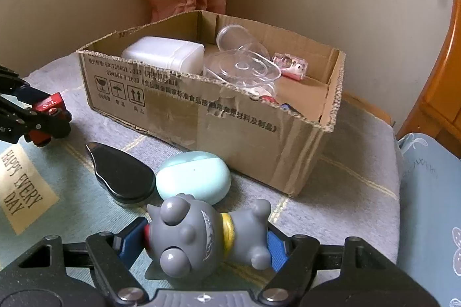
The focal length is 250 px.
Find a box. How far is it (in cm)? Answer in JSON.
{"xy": [212, 118], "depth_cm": 18.6}
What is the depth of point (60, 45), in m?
0.523
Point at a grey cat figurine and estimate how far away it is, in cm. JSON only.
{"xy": [202, 238], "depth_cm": 11.0}
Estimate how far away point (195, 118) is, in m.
0.195
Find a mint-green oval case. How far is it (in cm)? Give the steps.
Pixel: (194, 177)
Endpoints: (157, 172), (231, 180)
Span in the image = √((231 − 157)² + (180 − 172)²) = 74 px
Physical span ≈ 5.8 cm
Distance = focal length × physical span ÷ span in the image = 250 × 5.8 ÷ 74 = 19.6 cm
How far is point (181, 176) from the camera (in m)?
0.184
